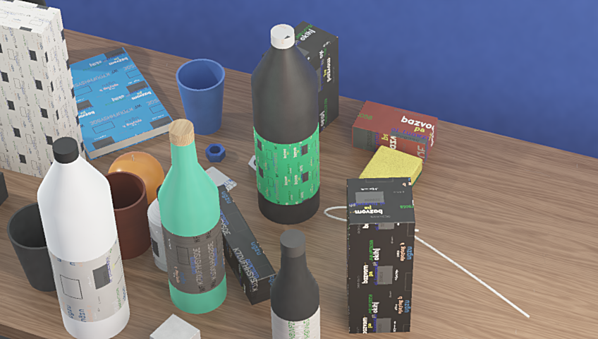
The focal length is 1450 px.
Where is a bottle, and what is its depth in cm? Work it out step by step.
Location: (295, 292)
Endpoints: (271, 284), (316, 283)
Span in the image = sqrt((316 - 271)^2 + (284 - 283)^2) = 45 px
Physical span ≈ 5.4 cm
Distance from the camera = focal length * physical span / span in the image = 1450 * 5.4 / 45 = 174.0 cm
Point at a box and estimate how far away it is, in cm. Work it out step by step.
Location: (379, 254)
Endpoints: (347, 255), (413, 255)
Span in the image = 413 - 347 = 66 px
Physical span ≈ 8.2 cm
Distance from the camera = focal length * physical span / span in the image = 1450 * 8.2 / 66 = 180.2 cm
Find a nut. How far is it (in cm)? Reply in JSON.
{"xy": [216, 156], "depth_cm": 211.6}
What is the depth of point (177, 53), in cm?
257.5
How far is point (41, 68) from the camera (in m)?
1.95
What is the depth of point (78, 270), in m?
1.79
